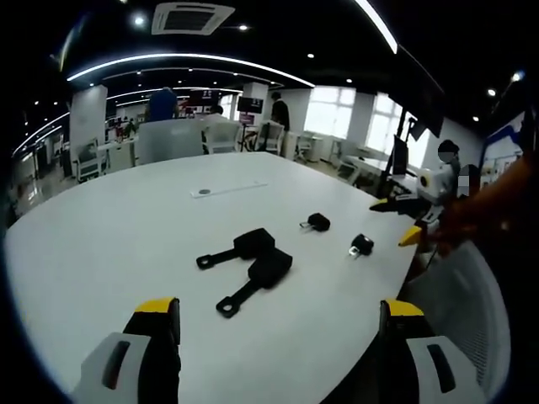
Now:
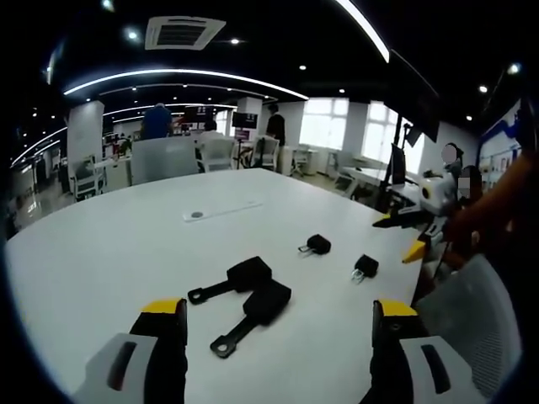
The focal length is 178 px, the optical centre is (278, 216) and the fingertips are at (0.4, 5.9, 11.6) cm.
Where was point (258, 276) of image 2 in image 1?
[262, 245]
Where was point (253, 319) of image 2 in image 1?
[257, 283]
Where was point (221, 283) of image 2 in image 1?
[227, 250]
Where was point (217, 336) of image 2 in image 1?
[223, 297]
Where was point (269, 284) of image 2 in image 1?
[272, 252]
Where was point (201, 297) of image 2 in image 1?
[209, 263]
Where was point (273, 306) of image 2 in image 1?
[276, 272]
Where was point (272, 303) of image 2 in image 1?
[274, 269]
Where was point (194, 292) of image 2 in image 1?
[202, 258]
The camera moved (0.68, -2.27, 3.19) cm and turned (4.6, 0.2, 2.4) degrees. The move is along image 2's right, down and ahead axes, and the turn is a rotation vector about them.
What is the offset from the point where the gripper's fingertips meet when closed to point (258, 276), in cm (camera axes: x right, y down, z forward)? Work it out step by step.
Same point in image 1: (262, 245)
Lens distortion: too large to triangulate
Depth by eye: about 29.6 cm
Right of the camera: about -3.5 cm
Down from the camera: about 10.4 cm
Offset = (right, down, depth) - fingertips = (-3.5, 10.4, 29.6) - (0.4, 5.9, 11.6) = (-3.9, 4.5, 18.0) cm
If I closed now, would that point be between the fingertips? no
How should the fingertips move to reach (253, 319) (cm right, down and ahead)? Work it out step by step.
Same point in image 1: (257, 283)
Lens distortion: too large to triangulate
Depth by eye: about 23.0 cm
Right of the camera: about -3.6 cm
Down from the camera: about 15.2 cm
Offset = (right, down, depth) - fingertips = (-3.6, 15.2, 23.0) - (0.4, 5.9, 11.6) = (-4.0, 9.3, 11.4) cm
If I closed now, would that point be between the fingertips? no
